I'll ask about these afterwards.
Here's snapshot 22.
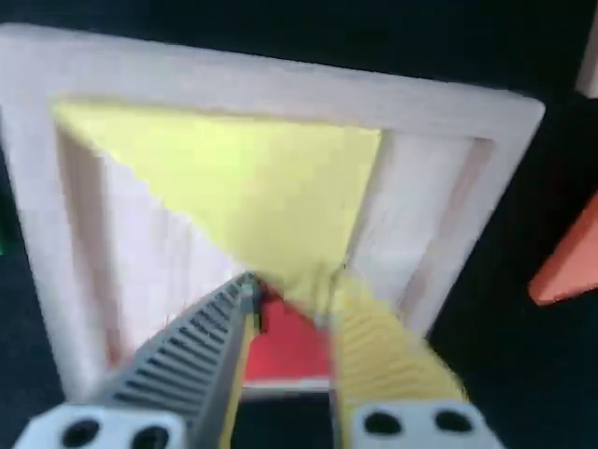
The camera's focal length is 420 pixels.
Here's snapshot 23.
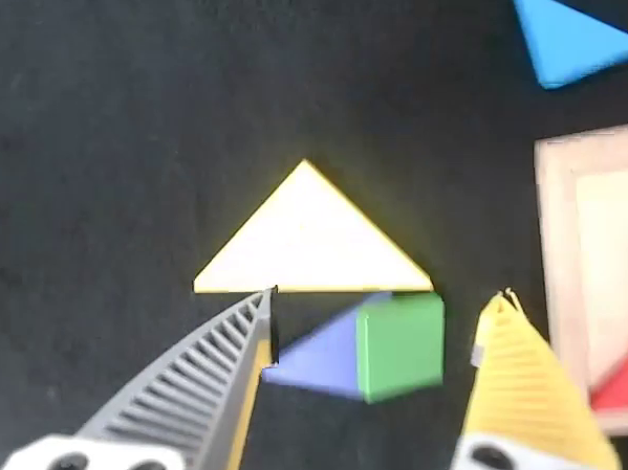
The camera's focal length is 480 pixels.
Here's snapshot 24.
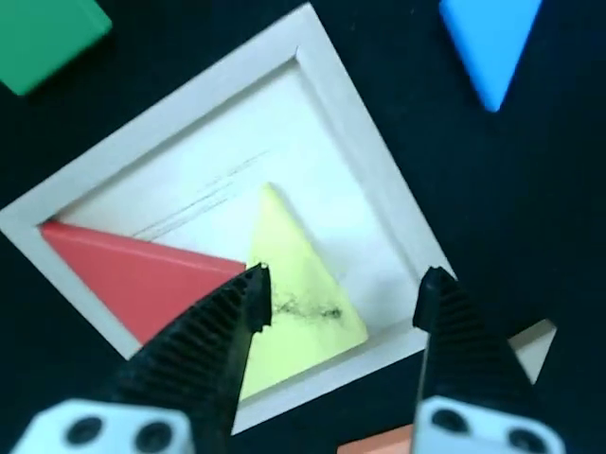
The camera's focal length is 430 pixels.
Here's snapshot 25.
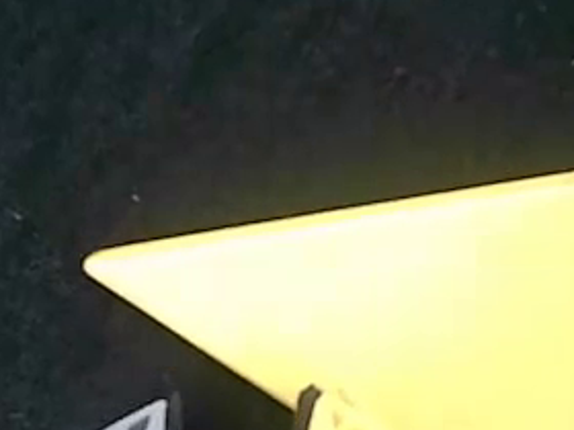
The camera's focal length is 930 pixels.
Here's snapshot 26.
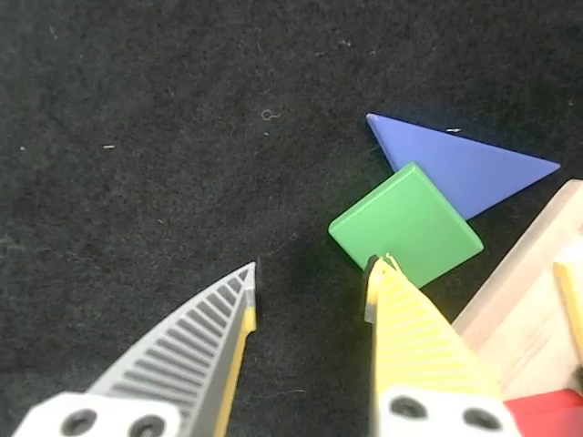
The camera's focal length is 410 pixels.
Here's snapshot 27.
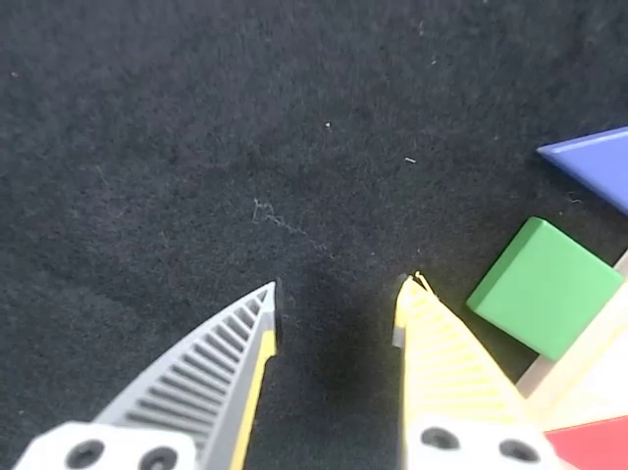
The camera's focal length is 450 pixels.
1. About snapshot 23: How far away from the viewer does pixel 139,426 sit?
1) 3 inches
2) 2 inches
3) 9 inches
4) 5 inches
1) 3 inches
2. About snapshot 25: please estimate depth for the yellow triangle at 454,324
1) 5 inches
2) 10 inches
1) 5 inches
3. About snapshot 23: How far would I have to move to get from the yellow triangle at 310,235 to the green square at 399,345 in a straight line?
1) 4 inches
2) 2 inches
2) 2 inches
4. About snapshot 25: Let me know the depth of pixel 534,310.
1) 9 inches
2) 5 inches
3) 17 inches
2) 5 inches
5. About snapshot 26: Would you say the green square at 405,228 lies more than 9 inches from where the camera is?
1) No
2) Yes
1) No
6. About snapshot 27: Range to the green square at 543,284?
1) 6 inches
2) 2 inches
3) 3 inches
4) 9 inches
1) 6 inches
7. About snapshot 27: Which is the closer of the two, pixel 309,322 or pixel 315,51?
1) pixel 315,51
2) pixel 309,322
1) pixel 315,51
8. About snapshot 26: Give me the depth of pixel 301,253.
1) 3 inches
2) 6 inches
2) 6 inches
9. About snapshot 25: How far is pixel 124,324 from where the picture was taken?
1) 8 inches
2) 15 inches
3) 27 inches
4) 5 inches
4) 5 inches
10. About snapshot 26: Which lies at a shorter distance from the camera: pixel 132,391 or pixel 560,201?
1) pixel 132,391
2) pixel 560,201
1) pixel 132,391
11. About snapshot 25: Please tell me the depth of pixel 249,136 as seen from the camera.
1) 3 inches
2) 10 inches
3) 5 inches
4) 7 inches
3) 5 inches
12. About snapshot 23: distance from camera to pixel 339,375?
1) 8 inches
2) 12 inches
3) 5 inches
1) 8 inches
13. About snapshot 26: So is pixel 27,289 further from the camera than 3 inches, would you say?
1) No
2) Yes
2) Yes
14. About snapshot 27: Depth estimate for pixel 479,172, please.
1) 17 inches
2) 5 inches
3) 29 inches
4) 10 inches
2) 5 inches
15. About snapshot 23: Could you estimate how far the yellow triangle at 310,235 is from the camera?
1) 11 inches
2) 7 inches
2) 7 inches
